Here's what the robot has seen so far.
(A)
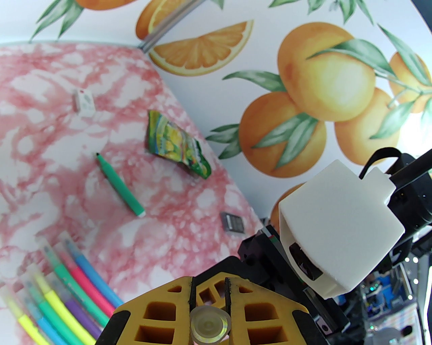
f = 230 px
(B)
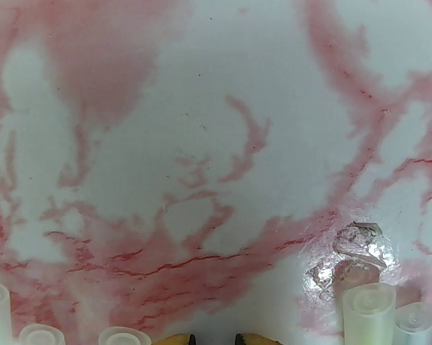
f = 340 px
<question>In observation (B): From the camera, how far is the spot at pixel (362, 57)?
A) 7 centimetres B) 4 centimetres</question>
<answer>A)</answer>
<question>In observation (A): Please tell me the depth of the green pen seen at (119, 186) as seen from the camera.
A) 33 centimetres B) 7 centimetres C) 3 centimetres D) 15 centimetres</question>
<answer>A)</answer>
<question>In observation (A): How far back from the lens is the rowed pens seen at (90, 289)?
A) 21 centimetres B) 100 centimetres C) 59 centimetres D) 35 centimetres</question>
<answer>A)</answer>
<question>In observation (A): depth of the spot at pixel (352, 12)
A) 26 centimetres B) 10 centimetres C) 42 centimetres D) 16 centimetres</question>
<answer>C)</answer>
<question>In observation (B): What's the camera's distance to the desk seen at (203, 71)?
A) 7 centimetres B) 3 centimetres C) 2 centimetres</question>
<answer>A)</answer>
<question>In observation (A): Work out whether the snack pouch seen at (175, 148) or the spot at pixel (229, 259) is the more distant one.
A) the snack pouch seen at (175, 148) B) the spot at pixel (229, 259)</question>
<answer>A)</answer>
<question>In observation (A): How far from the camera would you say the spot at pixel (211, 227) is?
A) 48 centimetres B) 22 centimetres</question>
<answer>A)</answer>
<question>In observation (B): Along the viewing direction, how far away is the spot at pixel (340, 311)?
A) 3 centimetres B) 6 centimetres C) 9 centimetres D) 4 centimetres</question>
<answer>C)</answer>
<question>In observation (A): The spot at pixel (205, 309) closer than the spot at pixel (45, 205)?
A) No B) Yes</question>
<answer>B)</answer>
